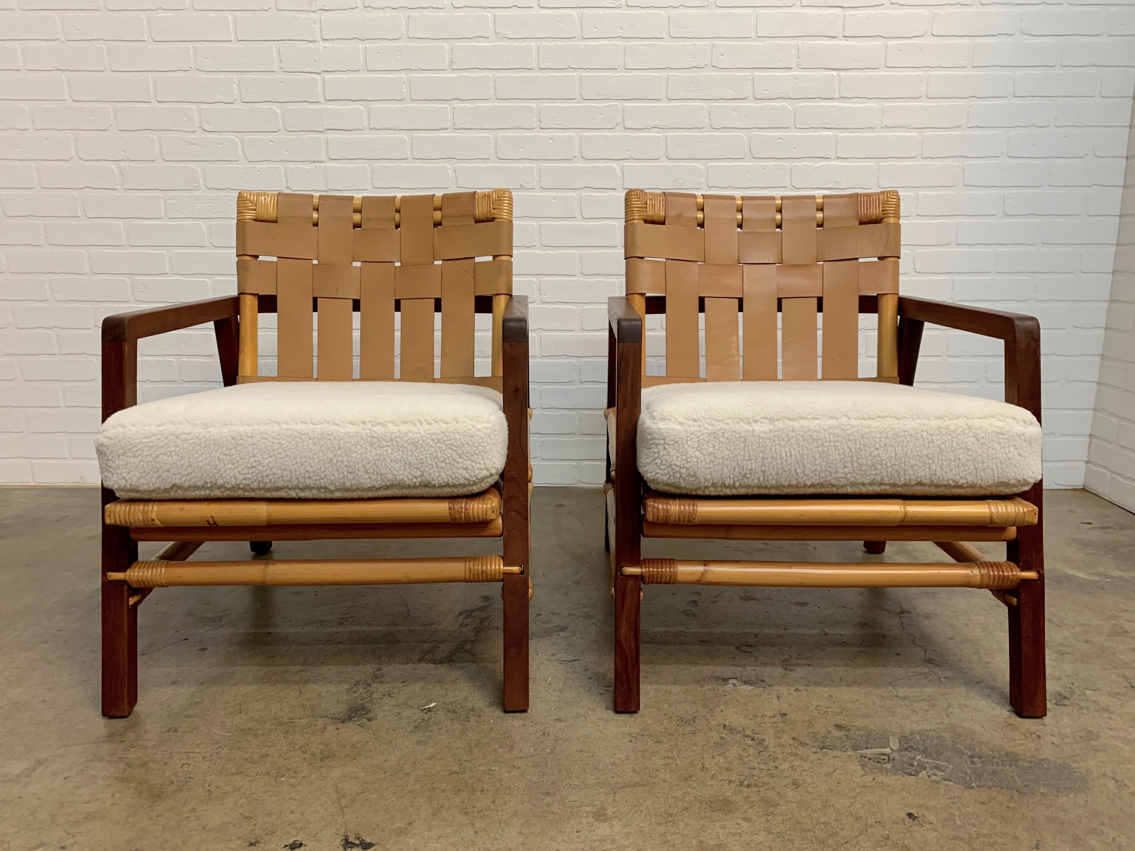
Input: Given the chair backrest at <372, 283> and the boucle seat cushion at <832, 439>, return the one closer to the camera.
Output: The boucle seat cushion.
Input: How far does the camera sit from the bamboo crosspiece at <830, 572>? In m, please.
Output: 1.737 meters.
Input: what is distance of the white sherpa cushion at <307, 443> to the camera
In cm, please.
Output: 164.7 centimeters.
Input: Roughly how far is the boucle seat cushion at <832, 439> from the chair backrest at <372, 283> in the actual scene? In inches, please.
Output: 39.6 inches.
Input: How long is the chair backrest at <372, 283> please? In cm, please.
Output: 54.3 centimeters.
